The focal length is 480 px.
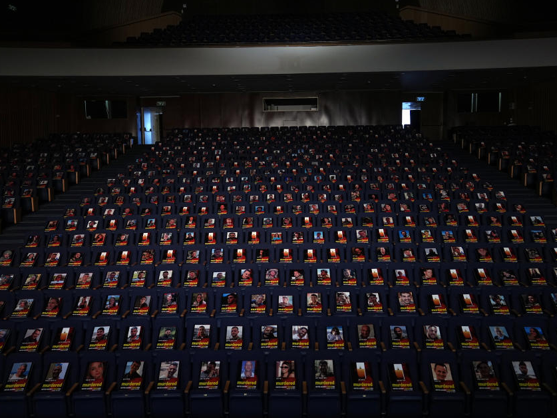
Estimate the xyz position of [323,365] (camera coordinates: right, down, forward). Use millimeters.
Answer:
(349, 1219, 3767)

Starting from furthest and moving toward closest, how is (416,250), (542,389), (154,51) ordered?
(154,51) → (416,250) → (542,389)

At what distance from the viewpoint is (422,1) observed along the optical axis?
14785 mm

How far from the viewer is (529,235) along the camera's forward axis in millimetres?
6107

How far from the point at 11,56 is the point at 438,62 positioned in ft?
30.3

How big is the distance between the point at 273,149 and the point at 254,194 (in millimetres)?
3586

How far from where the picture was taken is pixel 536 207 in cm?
807

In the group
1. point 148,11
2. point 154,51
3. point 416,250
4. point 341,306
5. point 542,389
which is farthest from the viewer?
point 148,11

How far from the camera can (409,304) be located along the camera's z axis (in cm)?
462

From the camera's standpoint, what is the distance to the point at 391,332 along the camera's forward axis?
4163 millimetres

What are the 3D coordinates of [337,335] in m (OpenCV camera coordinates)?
(0.50, 1.08, 4.09)

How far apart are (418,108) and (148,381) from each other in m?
14.0

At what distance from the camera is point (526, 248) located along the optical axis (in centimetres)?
569

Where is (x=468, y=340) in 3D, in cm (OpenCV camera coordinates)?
(160, 111, 405)

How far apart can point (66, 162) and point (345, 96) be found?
8886mm

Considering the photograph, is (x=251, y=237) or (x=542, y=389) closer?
(x=542, y=389)

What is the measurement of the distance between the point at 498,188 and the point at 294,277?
18.6 feet

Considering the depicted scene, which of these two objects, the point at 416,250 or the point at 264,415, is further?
the point at 416,250

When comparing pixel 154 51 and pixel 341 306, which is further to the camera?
pixel 154 51

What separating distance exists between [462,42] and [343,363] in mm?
8847

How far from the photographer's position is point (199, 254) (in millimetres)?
5731

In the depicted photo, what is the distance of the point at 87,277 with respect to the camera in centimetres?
523

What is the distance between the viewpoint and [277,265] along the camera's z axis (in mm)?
5315
